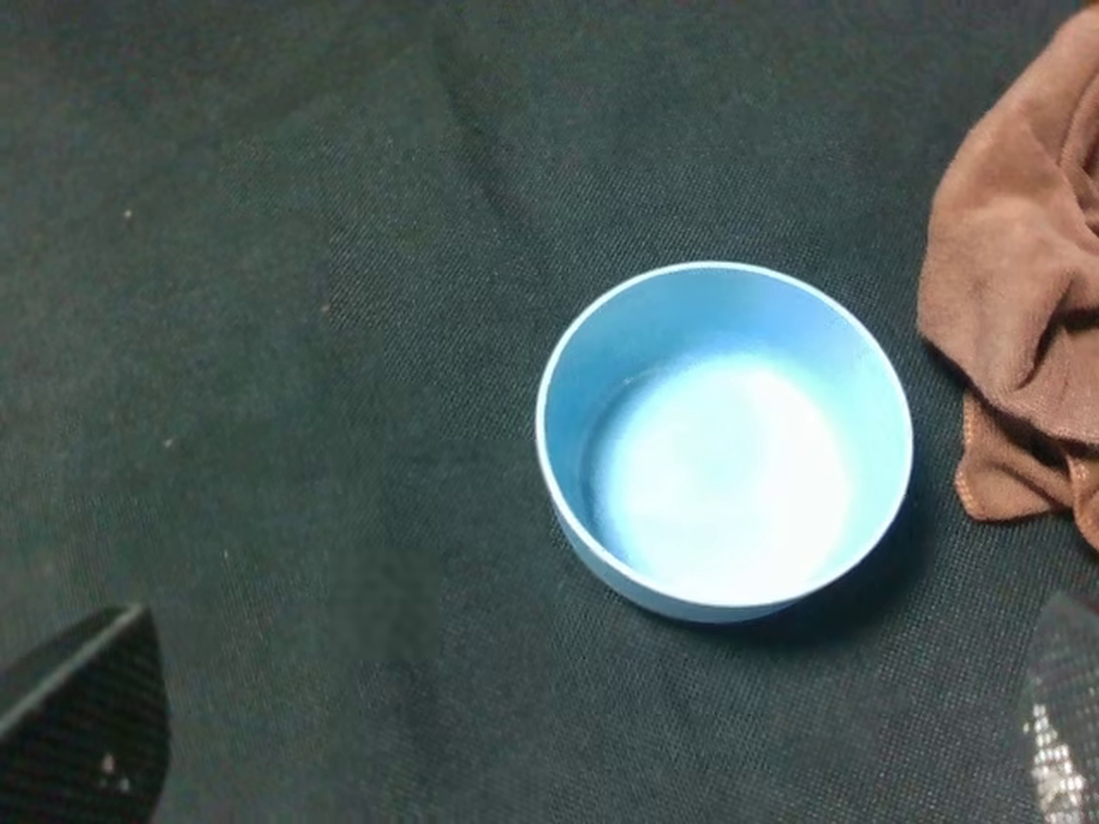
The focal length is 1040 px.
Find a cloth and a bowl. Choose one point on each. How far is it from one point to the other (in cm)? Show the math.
Cloth: pixel (1008, 290), depth: about 32.9 cm
Bowl: pixel (723, 421), depth: about 36.7 cm
Gap in the image plane: about 9.2 cm
Depth gap = 36.7 - 32.9 = 3.8 cm
Total distance = sqrt(gap in the image plane^2 + depth gap^2) = sqrt(9.2^2 + 3.8^2) = 10.0 cm
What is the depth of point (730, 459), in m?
0.362
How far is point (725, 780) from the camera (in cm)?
32.9
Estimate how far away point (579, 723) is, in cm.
33.3
